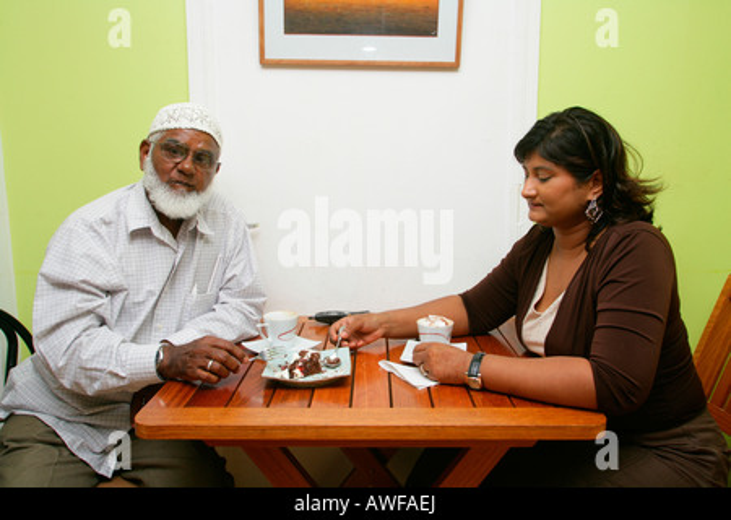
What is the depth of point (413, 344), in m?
1.581
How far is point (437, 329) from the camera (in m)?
1.588
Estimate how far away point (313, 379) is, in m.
1.351
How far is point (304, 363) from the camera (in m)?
1.360
